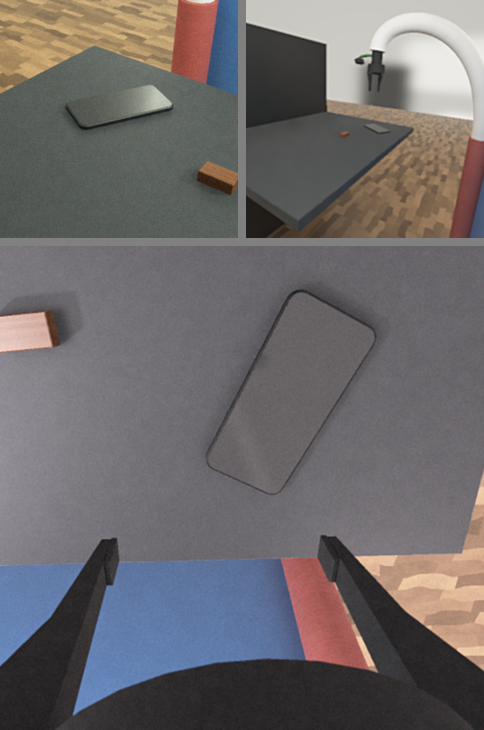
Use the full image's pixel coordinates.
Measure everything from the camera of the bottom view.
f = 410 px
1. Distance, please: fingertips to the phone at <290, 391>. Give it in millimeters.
201 millimeters
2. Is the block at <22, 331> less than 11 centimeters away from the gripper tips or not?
no
